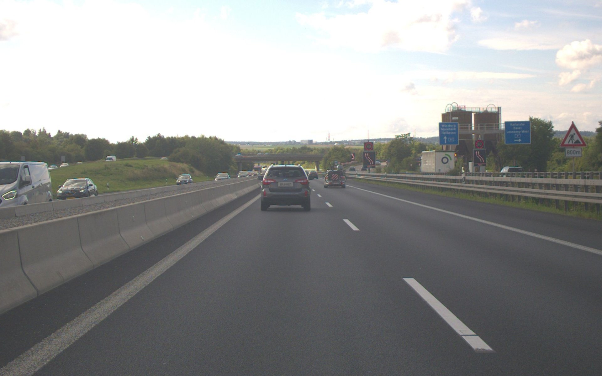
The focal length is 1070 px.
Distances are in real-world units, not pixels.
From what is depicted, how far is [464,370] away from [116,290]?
626 centimetres

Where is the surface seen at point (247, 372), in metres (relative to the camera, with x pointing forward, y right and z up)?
(8.15, -0.39, -1.41)

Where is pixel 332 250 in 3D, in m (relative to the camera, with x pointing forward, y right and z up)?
(20.01, 0.62, -1.23)

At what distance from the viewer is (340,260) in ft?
58.7

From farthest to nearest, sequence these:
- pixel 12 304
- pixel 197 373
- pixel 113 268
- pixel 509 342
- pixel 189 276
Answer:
pixel 113 268 > pixel 189 276 > pixel 12 304 > pixel 509 342 > pixel 197 373

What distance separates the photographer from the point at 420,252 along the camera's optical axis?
1955 cm

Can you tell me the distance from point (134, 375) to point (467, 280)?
7715 millimetres

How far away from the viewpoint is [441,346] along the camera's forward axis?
923cm

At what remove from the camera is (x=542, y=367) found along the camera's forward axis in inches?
326

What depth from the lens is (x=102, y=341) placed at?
958 centimetres

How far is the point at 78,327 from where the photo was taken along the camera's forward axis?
10.4 m

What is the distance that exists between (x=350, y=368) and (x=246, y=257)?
33.9 ft

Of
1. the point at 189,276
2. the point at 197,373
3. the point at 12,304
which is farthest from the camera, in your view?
the point at 189,276

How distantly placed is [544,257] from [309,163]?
813 inches

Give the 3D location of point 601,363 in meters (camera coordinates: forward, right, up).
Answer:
(8.46, 2.38, -1.41)

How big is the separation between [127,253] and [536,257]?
22.9 feet

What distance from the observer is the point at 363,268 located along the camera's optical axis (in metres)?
16.7

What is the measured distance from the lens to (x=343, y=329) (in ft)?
33.8

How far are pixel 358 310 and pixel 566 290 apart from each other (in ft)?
11.0

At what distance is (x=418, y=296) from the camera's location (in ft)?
42.5

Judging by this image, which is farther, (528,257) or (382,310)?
(528,257)

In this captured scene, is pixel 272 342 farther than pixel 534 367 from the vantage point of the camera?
Yes

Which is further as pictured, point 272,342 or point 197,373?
point 272,342
